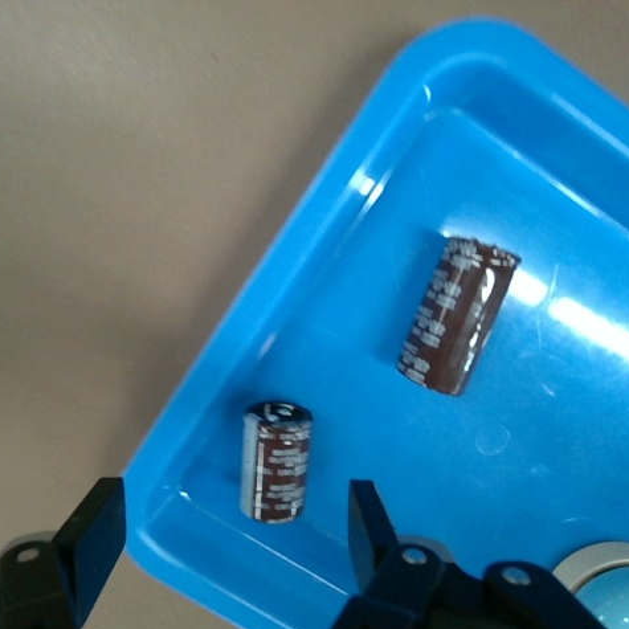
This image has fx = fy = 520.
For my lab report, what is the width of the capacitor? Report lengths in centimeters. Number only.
2.8
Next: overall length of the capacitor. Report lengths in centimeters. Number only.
5.2
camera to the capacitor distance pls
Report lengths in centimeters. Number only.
21.6
